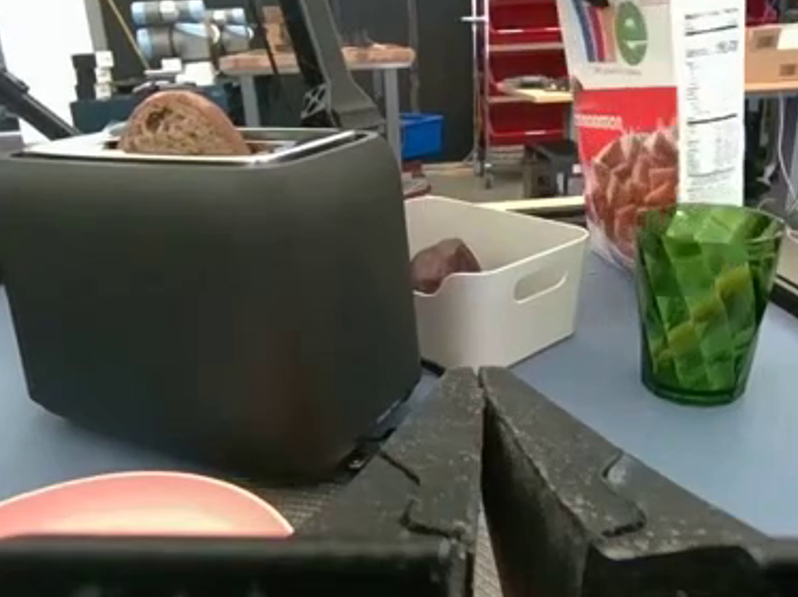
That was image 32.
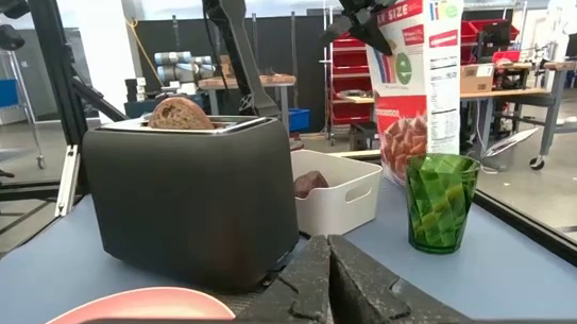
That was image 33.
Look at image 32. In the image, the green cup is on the right.
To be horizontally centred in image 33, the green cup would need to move left.
